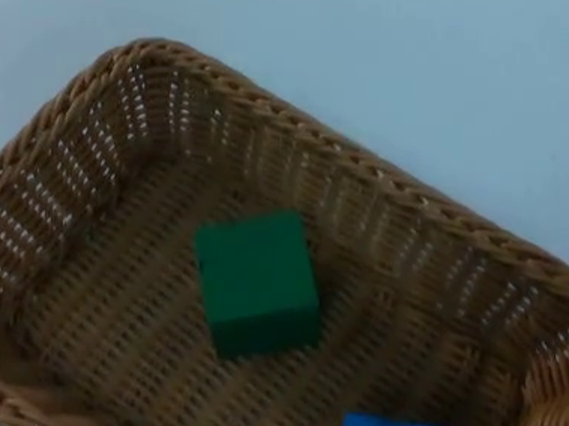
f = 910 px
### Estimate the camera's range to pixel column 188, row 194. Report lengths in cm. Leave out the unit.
47.7

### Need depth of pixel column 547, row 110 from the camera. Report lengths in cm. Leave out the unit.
51.2

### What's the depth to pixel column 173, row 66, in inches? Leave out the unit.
18.0

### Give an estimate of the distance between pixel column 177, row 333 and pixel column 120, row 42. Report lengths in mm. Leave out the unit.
192

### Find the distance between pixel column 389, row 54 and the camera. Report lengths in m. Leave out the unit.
0.533

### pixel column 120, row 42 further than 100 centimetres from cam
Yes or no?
no

